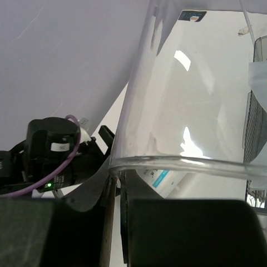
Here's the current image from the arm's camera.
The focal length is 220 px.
Input: Need depth of the spot at <151, 252> from the camera. I need it in meters. Round it. Tell me briefly.
Output: Depth: 0.03 m.
Input: Give the 3D distance separating the spot at <94, 15> and the spot at <89, 56>. I need it in meters. Round it. Tell me briefly.
Output: Looks like 0.11 m.
Input: In this picture, how far from the camera is the spot at <202, 95> in meters? Round it. Tell me briefly.
Output: Depth: 0.52 m.
